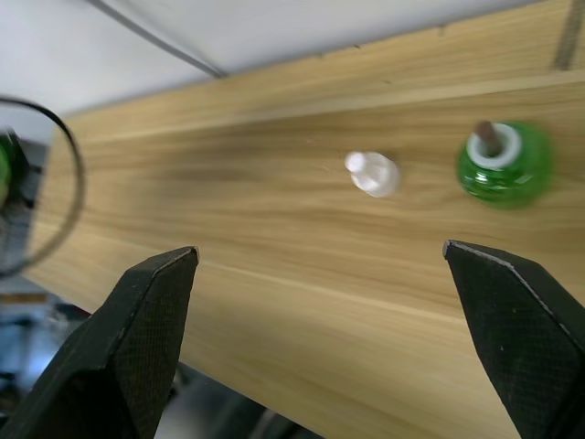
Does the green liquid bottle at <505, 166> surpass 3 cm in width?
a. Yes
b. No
a.
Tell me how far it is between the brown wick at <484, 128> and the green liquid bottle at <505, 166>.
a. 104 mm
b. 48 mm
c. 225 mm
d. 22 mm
d.
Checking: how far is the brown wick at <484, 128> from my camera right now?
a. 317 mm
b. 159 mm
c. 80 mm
b.
